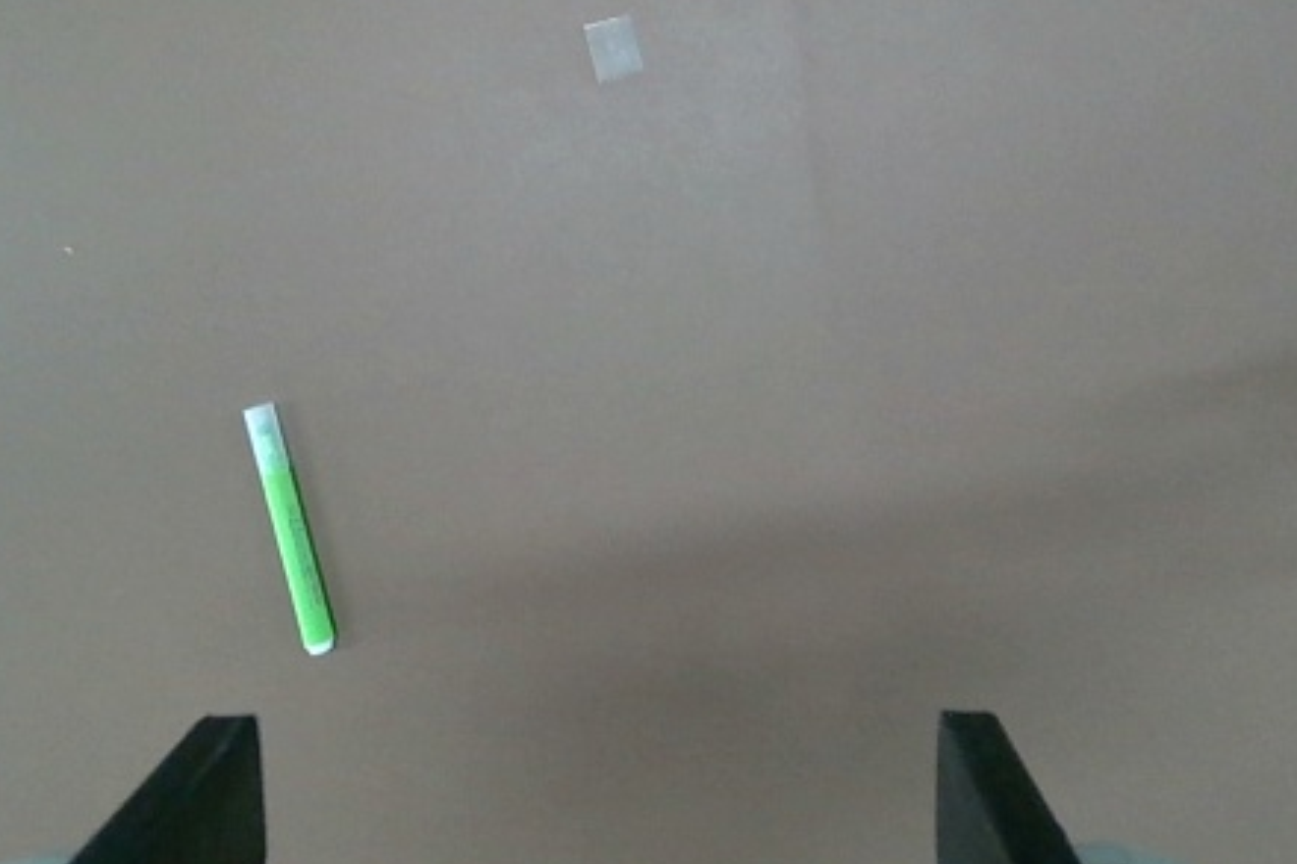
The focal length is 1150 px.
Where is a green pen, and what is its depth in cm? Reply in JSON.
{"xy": [263, 423], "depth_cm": 58.7}
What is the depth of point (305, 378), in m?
0.588
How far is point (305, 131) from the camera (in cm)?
58.3
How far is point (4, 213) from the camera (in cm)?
59.1
